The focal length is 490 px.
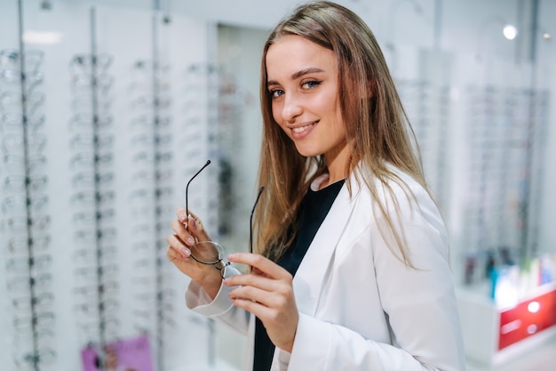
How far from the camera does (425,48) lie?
3633mm

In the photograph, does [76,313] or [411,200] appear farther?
[76,313]

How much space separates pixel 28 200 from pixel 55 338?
692 mm

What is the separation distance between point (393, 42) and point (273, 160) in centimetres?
224

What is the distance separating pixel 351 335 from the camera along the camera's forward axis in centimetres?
106

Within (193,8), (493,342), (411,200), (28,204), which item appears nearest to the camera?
(411,200)

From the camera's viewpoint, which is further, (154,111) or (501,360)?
(501,360)

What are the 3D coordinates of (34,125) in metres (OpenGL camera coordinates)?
(-1.11, 0.27, -2.23)

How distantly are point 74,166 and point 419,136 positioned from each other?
98.8 inches

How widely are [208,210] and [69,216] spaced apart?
778 millimetres

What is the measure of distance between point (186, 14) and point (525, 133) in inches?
113

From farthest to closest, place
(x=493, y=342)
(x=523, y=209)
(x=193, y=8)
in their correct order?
1. (x=523, y=209)
2. (x=493, y=342)
3. (x=193, y=8)

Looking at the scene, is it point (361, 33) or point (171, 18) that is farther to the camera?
point (171, 18)

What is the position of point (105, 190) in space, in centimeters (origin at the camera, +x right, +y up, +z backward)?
(-88, -3, -247)

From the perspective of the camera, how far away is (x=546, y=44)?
2.89 meters

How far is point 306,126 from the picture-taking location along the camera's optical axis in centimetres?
126

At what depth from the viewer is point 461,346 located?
3.63ft

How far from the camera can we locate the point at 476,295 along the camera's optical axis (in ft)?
12.1

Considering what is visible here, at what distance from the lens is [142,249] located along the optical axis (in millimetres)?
2615

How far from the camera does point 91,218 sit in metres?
2.42

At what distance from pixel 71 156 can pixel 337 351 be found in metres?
1.81

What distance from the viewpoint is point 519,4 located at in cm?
350

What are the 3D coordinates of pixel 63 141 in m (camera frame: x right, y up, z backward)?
(-1.02, 0.21, -2.33)
